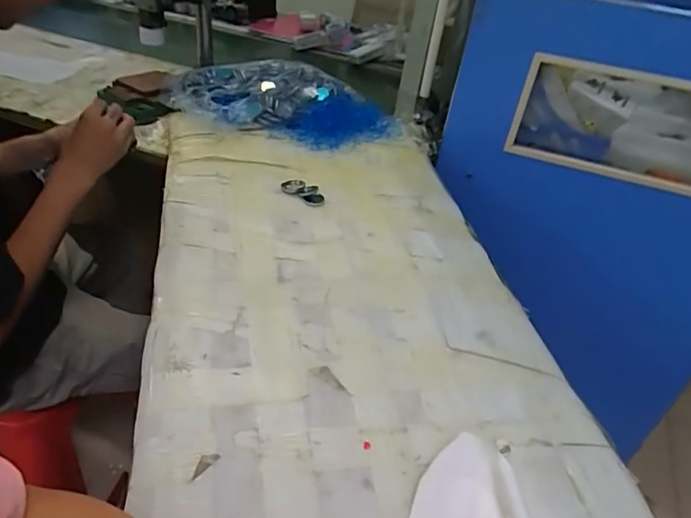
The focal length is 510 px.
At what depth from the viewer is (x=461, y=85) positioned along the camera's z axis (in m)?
0.952

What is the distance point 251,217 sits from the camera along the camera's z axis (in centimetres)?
68.7

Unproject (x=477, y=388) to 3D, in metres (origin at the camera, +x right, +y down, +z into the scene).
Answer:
(0.135, 0.133, 0.529)

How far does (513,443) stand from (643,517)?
0.379 ft

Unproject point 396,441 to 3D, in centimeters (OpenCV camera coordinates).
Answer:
(4.6, 16.6, 46.6)

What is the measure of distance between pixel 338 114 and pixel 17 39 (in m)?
0.816

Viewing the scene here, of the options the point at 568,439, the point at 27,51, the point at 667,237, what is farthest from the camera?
the point at 27,51

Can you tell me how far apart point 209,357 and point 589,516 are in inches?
14.56

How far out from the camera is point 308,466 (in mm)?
439

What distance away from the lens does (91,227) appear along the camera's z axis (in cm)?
105.0

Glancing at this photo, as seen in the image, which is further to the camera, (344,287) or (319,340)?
(344,287)

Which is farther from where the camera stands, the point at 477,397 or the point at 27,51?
the point at 27,51

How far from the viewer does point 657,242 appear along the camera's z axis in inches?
36.93

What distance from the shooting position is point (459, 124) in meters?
1.010

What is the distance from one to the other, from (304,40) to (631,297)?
1.078 meters

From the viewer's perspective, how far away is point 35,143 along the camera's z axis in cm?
73.5

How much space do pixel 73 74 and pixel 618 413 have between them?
1365 millimetres

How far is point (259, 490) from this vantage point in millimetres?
417

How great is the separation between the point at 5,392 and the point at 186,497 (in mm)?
448

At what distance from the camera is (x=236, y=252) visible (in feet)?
2.081

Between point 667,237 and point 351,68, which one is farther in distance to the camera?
point 351,68

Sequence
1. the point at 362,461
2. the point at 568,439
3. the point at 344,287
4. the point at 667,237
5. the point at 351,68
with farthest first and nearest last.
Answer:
1. the point at 351,68
2. the point at 667,237
3. the point at 344,287
4. the point at 568,439
5. the point at 362,461

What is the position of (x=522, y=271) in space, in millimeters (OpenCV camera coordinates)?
(366, 27, 1070)
